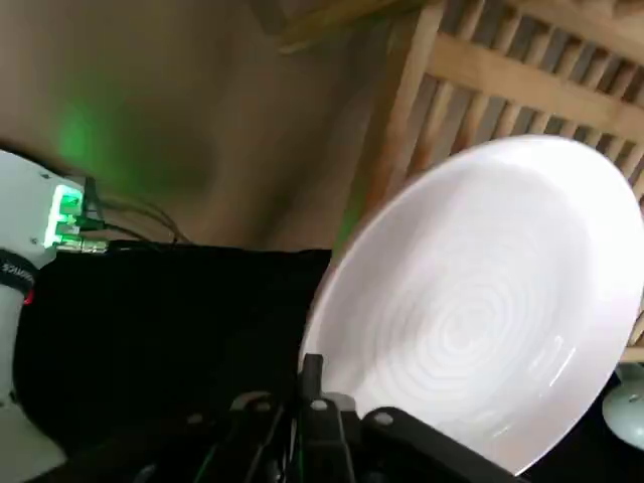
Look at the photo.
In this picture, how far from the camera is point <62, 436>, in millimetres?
378

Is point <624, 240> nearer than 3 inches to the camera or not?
no

